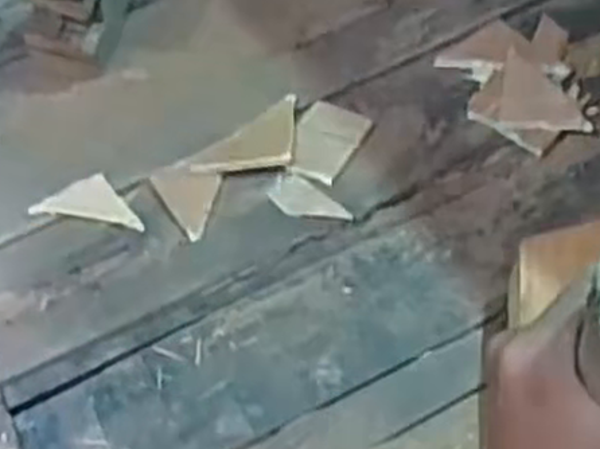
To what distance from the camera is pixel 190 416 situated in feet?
2.154

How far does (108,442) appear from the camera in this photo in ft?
2.112

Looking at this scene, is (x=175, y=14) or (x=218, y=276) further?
(x=175, y=14)

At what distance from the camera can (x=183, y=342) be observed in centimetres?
68.5

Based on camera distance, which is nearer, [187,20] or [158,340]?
[158,340]

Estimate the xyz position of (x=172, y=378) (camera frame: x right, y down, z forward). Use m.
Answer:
(-0.082, 0.099, 0.670)

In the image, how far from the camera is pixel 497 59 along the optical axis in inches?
31.68

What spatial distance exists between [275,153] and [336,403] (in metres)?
0.200

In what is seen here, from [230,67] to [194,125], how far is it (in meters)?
0.064

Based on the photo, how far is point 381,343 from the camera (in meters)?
0.674

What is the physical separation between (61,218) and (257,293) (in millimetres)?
158

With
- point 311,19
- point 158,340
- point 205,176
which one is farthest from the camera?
point 311,19

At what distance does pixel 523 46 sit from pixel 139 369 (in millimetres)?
379

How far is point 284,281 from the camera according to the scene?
705 mm

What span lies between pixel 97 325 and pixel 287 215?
15.1 cm

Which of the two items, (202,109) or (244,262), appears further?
(202,109)

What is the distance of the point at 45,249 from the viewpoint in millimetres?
735

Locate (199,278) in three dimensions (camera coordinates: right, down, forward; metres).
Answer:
(-0.069, 0.037, 0.714)

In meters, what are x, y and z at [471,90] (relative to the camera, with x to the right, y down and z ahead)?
(0.129, -0.101, 0.787)

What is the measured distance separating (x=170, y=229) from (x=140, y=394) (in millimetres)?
129

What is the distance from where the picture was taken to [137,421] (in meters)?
0.653

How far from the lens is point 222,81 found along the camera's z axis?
80.8 centimetres

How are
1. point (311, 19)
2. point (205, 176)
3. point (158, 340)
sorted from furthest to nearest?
point (311, 19)
point (205, 176)
point (158, 340)
